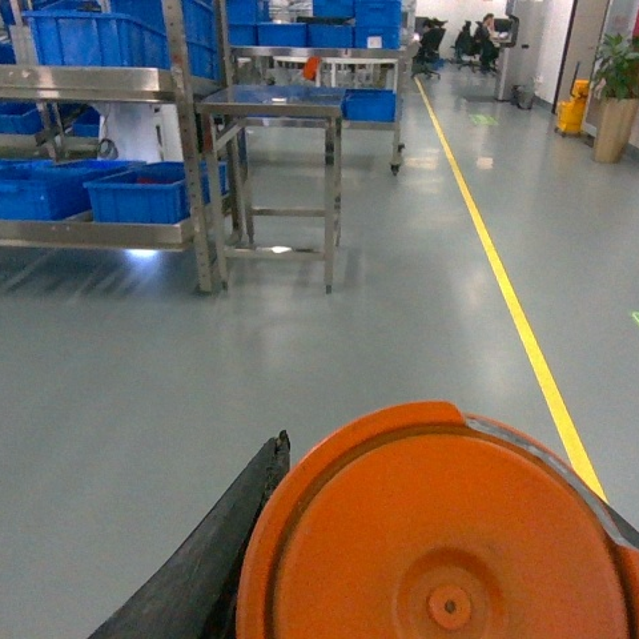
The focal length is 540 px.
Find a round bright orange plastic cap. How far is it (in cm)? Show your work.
Pixel: (429, 522)
Edge pixels: (260, 520), (609, 520)
Size in pixels = 609 - 260 = 349 px
Real size ~ 4.4 cm
Distance = focal length * real size / size in pixels = 540 * 4.4 / 349 = 6.8 cm
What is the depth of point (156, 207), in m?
2.056
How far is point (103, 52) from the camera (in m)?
1.759
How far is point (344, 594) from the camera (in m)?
0.066
